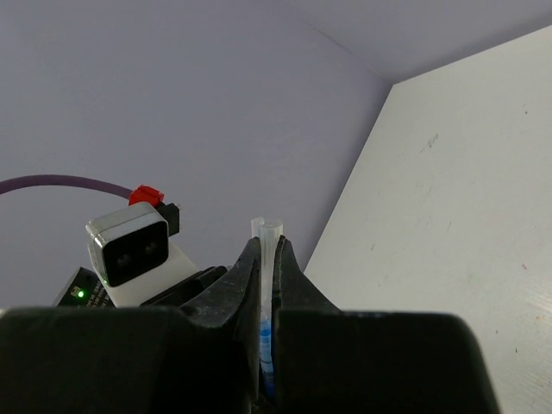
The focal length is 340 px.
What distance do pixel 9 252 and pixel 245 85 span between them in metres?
0.60

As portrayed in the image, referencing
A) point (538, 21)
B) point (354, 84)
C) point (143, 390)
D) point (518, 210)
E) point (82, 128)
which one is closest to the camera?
point (143, 390)

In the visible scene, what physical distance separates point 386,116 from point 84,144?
0.67m

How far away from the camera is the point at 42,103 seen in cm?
66.4

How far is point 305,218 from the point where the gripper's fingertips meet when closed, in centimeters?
69.5

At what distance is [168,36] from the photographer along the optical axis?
716 mm

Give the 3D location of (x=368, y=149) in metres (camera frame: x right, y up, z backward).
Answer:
(0.204, 0.133, -0.808)

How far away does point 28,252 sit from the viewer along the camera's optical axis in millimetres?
683

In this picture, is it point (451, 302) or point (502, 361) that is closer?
point (502, 361)

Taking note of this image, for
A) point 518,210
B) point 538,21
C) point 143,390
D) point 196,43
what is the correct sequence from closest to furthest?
point 143,390 → point 518,210 → point 538,21 → point 196,43

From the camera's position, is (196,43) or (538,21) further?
(196,43)

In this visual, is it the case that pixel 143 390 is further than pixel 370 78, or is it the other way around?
pixel 370 78

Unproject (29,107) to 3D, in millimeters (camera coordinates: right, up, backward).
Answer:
(-497, 192, -659)

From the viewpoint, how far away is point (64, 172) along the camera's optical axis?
687 millimetres

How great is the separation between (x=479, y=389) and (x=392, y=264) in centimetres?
55.4

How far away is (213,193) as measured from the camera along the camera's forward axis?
775 millimetres

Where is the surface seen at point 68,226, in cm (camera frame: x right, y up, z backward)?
(-44.6, -4.4, -69.9)

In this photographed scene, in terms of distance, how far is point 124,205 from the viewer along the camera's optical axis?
0.72 meters

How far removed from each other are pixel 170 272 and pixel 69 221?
1.945 feet

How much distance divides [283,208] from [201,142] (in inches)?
9.59

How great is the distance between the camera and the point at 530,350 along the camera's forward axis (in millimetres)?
320

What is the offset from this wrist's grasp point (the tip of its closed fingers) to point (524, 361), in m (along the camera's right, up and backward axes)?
(0.236, -0.131, -0.172)

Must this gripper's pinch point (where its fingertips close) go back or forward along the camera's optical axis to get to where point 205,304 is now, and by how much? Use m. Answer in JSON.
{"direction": "back", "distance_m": 0.069}

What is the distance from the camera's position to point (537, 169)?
0.39 meters

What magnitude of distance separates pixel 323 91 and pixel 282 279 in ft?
2.59

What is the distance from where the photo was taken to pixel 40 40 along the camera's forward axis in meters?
0.65

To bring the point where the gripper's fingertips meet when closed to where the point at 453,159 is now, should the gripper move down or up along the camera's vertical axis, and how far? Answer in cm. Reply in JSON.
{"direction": "up", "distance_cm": 9.0}
